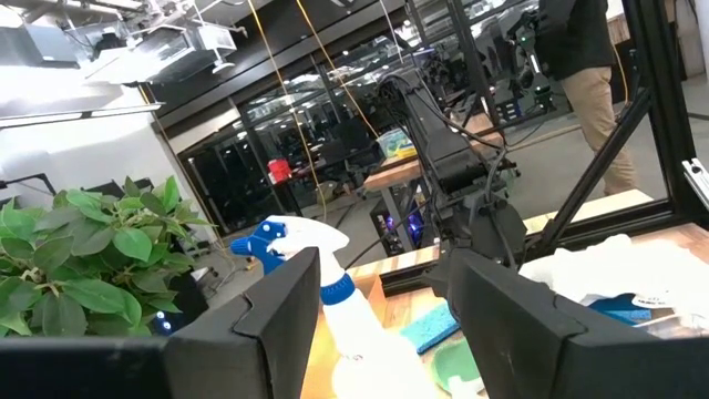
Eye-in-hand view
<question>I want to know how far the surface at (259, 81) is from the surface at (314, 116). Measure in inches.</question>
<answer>approximately 36.1 inches</answer>
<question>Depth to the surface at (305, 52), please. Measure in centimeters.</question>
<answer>approximately 479.7 centimeters</answer>
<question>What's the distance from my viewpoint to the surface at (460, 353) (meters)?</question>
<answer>approximately 0.516 meters</answer>
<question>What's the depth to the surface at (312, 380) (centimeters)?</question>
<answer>approximately 54.2 centimeters</answer>
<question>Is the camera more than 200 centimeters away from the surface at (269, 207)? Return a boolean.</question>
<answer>true</answer>
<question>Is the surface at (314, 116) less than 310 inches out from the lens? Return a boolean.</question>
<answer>true</answer>
